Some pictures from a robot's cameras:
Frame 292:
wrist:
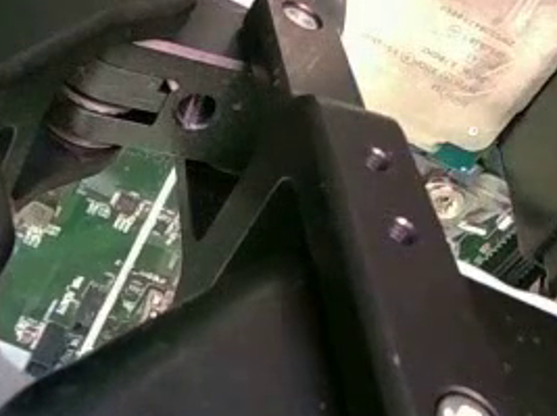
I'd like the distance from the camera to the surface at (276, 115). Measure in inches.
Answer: 3.8 in
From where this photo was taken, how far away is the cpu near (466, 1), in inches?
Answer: 5.3 in
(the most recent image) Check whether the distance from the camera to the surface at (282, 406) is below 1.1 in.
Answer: no
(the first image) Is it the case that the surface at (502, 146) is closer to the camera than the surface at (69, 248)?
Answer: yes
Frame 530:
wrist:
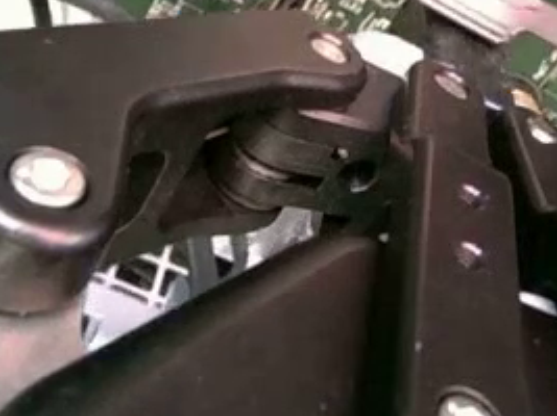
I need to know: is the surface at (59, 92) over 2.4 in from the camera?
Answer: yes
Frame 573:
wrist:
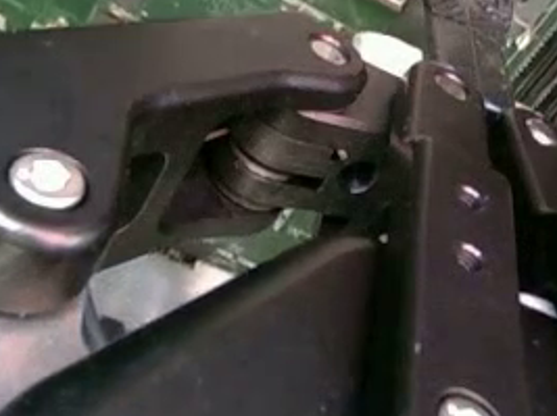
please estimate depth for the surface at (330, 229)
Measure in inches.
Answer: 4.7 in
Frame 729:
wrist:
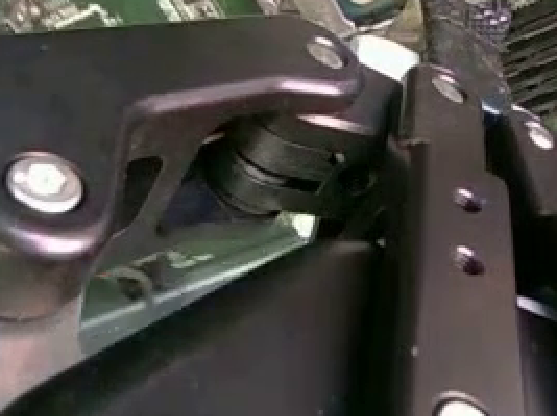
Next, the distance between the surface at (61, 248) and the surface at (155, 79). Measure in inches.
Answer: 1.1 in
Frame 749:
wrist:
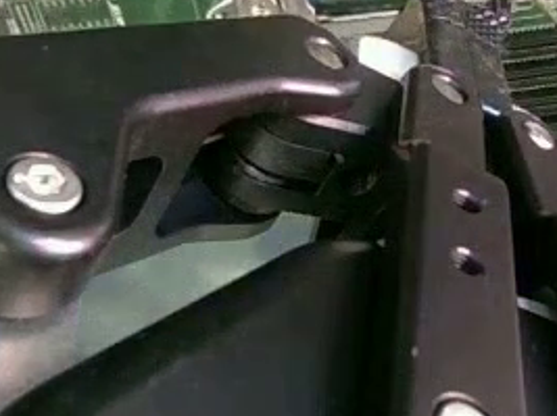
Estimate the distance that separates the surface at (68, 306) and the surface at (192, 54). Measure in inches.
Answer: 1.3 in
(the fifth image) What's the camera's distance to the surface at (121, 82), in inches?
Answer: 3.5 in
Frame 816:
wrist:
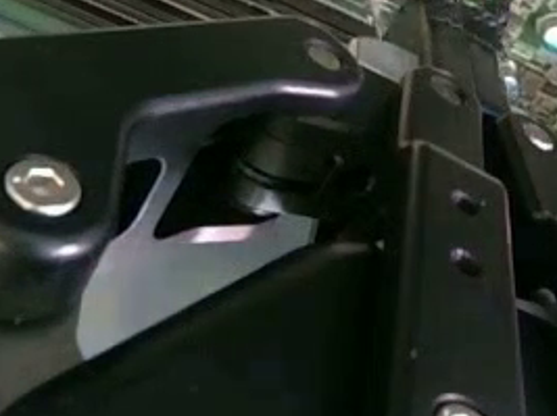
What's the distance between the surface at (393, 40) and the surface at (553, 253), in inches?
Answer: 2.6 in
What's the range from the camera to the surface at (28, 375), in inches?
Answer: 2.9 in
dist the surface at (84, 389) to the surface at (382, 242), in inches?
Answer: 1.4 in
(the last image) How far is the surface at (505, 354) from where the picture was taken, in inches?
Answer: 2.9 in
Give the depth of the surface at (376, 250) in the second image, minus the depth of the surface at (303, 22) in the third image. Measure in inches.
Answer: -1.2 in
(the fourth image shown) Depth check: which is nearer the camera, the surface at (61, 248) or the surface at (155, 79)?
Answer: the surface at (61, 248)
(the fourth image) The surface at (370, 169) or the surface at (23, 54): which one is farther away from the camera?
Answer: the surface at (370, 169)
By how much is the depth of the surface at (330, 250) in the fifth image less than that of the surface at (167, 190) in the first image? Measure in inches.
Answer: 4.0 in
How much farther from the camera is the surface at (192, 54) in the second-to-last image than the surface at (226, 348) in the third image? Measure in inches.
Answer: 1.1 in
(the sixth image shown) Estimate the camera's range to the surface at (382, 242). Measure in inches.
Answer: 3.5 in
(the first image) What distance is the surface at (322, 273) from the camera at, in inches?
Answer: 3.0 in
